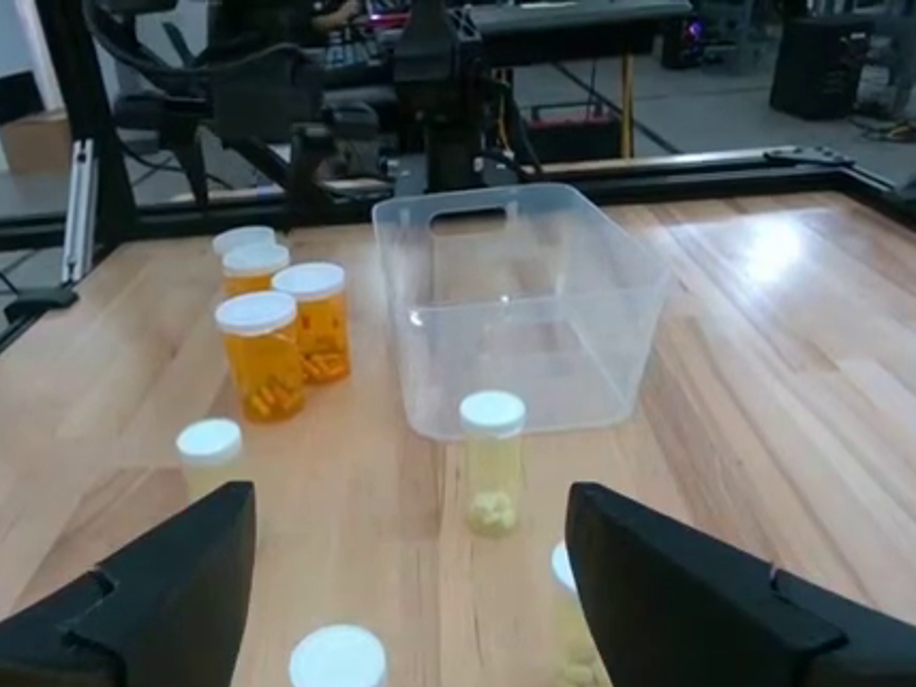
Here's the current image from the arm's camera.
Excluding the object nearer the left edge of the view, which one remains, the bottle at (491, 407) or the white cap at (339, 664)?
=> The bottle.
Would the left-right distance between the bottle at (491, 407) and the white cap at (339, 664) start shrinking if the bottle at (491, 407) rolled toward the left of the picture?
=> Yes.
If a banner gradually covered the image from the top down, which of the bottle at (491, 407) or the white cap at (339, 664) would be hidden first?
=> The bottle.
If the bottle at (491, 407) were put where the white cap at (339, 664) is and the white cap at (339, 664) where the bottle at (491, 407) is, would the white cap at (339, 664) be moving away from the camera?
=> Yes.
